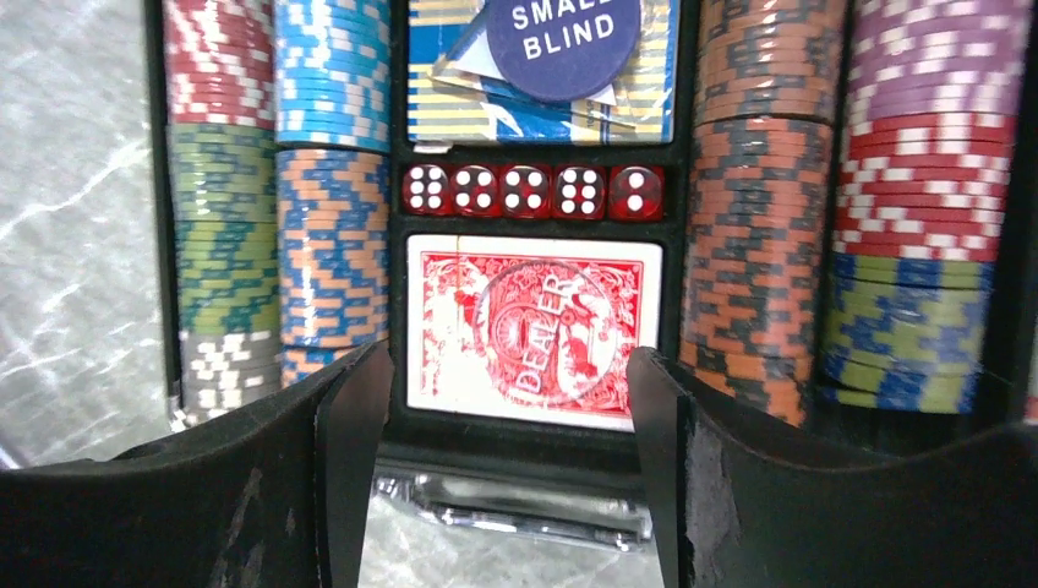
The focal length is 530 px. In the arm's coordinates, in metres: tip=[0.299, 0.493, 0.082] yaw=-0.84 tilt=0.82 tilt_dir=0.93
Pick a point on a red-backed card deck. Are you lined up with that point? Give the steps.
Red-backed card deck: pixel (531, 309)
Where the gripper would land, going straight down: (536, 337)
Gap right in the picture ≈ -0.002 m
Gap up in the picture ≈ 0.010 m
Picture right, in the arm's axes = (cos(yaw), sin(yaw)) = (cos(-0.84), sin(-0.84)) = (0.667, -0.745)
Picture up, in the arm's axes = (-sin(yaw), cos(yaw)) = (0.745, 0.667)
Move = gap right × picture right + gap up × picture up = -0.002 × (0.667, -0.745) + 0.010 × (0.745, 0.667) = (0.006, 0.008) m
Goal = tip + move = (0.299, 0.493) + (0.006, 0.008) = (0.305, 0.501) m
Length of the move = √(0.006² + 0.008²) = 0.010 m
Lined up (within 0.02 m)? 0.010 < 0.02, so yes
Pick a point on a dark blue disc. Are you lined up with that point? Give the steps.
Dark blue disc: pixel (563, 42)
Where the gripper would land, going straight down: (536, 337)
Gap right in the picture ≈ 0.013 m
Gap up in the picture ≈ 0.093 m
Picture right, in the arm's axes = (cos(yaw), sin(yaw)) = (cos(-0.84), sin(-0.84)) = (0.667, -0.745)
Picture up, in the arm's axes = (-sin(yaw), cos(yaw)) = (0.745, 0.667)
Move = gap right × picture right + gap up × picture up = 0.013 × (0.667, -0.745) + 0.093 × (0.745, 0.667) = (0.078, 0.052) m
Goal = tip + move = (0.299, 0.493) + (0.078, 0.052) = (0.377, 0.545) m
Length of the move = √(0.078² + 0.052²) = 0.094 m
Lined up (within 0.02 m)? 0.094 ≥ 0.02, so no
